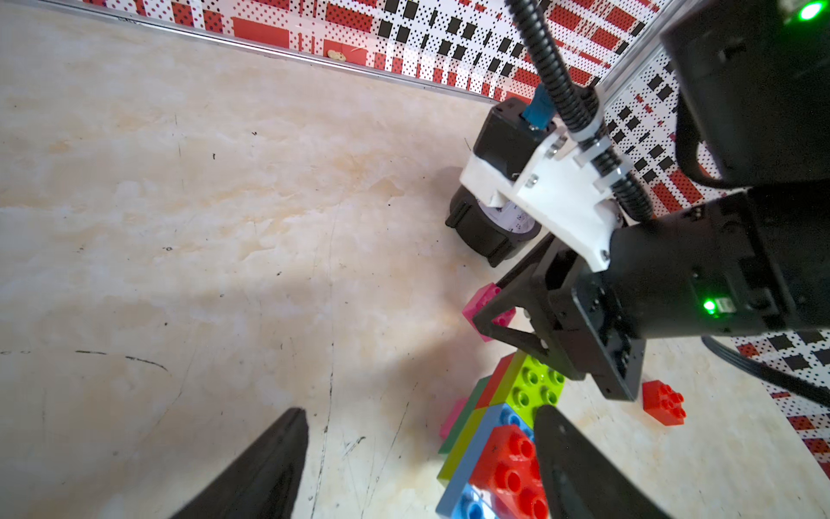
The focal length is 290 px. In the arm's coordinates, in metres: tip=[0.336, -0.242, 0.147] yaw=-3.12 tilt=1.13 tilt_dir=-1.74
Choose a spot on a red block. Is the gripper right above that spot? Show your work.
Red block: pixel (661, 401)
Where the gripper would land: (343, 451)
Gap right in the picture ≈ 0.329 m
Gap up in the picture ≈ 0.049 m
Picture right, in the arm's axes = (cos(yaw), sin(yaw)) = (cos(-3.12), sin(-3.12)) = (-1.000, -0.022)
Picture up, in the arm's axes = (-sin(yaw), cos(yaw)) = (0.022, -1.000)
Move = gap right * picture right + gap up * picture up = 0.329 * (-1.000, -0.022) + 0.049 * (0.022, -1.000) = (-0.328, -0.056) m
Target = tip + move = (0.336, -0.242) + (-0.328, -0.056) = (0.008, -0.298) m
Distance to move = sqrt((-0.328)^2 + (-0.056)^2) = 0.333 m
Lined up (within 0.02 m)? 0.333 >= 0.02, so no
